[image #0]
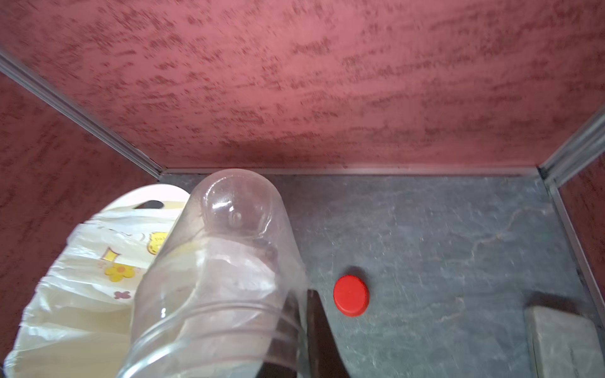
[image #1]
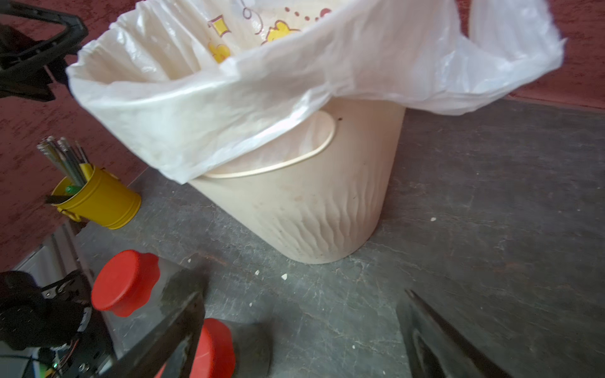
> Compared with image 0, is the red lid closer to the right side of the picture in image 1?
no
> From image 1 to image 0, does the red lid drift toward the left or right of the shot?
right
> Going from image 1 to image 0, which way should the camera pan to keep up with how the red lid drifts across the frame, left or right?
right
